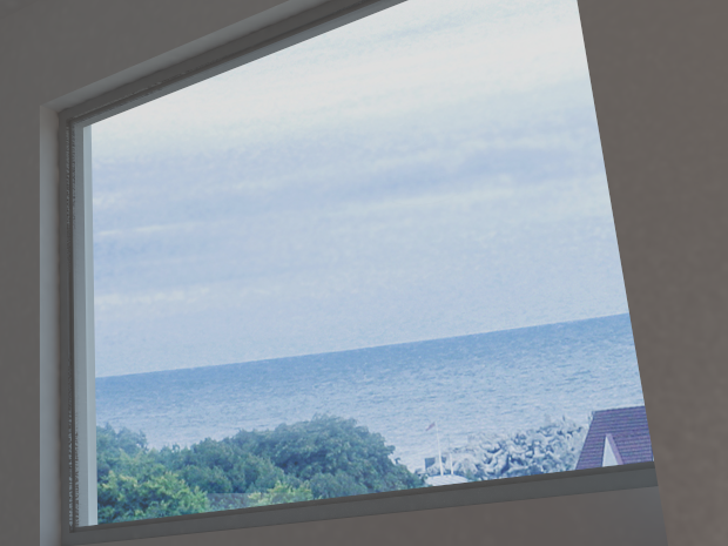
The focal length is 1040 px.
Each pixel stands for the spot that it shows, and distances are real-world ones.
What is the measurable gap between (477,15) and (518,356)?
3.71ft

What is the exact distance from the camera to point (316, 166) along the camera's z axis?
3.66 meters

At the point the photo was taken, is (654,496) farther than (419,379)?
No

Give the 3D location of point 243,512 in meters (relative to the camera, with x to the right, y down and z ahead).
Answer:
(-0.41, 0.81, 3.57)

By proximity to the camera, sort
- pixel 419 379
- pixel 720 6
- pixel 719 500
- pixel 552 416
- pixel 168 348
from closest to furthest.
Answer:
pixel 719 500
pixel 720 6
pixel 552 416
pixel 419 379
pixel 168 348

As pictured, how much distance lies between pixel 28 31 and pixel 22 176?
26.3 inches

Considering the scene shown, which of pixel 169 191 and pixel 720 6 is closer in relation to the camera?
pixel 720 6

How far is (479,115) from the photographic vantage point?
334cm

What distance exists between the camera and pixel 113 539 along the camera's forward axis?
152 inches

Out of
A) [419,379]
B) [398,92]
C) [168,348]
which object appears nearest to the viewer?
[419,379]

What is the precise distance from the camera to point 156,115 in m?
4.14

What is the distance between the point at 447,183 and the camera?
337cm

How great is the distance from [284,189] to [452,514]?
4.35 ft

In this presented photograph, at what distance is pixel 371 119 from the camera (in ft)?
11.7

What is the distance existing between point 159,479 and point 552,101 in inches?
76.5

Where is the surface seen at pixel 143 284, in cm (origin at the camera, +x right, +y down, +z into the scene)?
(-85, 5, 402)

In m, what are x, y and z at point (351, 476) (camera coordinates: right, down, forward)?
(-0.04, 0.65, 3.38)

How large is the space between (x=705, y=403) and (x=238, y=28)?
2227 millimetres

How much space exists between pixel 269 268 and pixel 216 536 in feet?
3.04

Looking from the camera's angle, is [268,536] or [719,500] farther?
[268,536]

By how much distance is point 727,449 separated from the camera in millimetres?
2466

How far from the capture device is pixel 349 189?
3570 mm

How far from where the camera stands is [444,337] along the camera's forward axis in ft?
10.8
